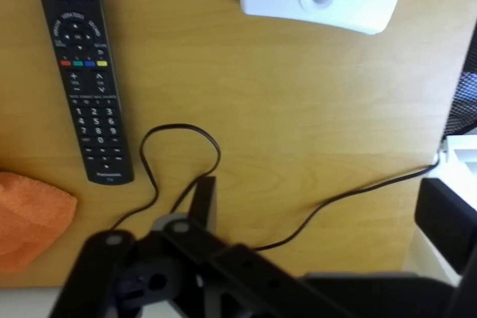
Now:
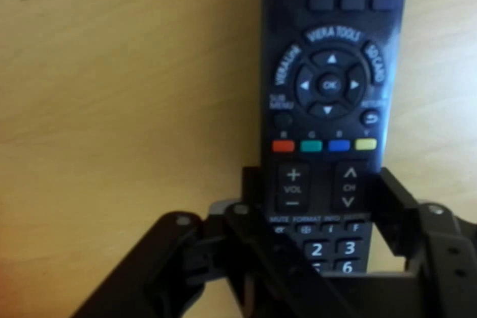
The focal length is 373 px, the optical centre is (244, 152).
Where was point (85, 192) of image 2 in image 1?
out of view
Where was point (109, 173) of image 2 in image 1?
[7, 71]
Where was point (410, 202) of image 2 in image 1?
on the gripper
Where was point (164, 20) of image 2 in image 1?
[31, 3]
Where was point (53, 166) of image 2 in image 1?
out of view
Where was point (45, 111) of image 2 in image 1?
out of view
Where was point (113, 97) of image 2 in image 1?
[8, 35]
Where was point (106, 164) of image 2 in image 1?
[6, 66]
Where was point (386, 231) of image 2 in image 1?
on the gripper
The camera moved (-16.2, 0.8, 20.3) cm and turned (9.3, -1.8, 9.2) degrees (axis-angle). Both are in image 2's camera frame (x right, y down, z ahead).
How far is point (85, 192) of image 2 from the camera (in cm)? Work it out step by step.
Same point in image 1: out of view, so can't triangulate
Depth ≈ 17.6 cm
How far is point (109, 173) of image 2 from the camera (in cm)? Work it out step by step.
Same point in image 1: (7, 71)
Lens distortion: small
Corrected for the turn = (7, 71) rotated by (-9.3, 1.8, -9.2) degrees = (21, 170)
Parallax in x = 21 - 109 = -88 px
Pixels from centre = 21 - 244 = -223 px
Depth = (focal length * move right - pixels from centre * move ahead) / parallax = (373 * (-16.2) - (-223) * 20.3) / (-88) = (-6042.6 - (-4526.9)) / (-88) = -1515.7 / (-88) = 17.2 cm
